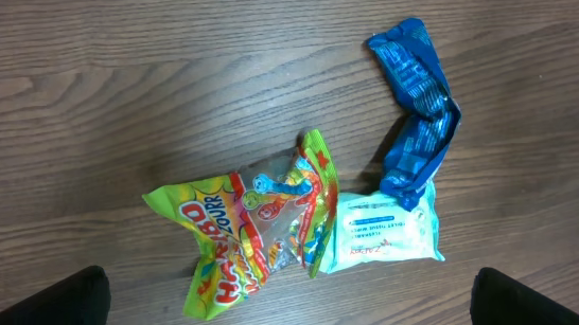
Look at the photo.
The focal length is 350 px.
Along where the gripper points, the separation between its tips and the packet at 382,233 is 19.9 cm.
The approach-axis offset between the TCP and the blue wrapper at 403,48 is 26.1 cm.
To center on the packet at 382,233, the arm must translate right.
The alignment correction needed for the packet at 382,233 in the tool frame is 9.3 cm right and 13.3 cm down.
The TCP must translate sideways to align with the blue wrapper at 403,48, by 10.8 cm right.
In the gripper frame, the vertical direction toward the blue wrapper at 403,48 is up.
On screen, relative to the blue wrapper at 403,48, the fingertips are lower.
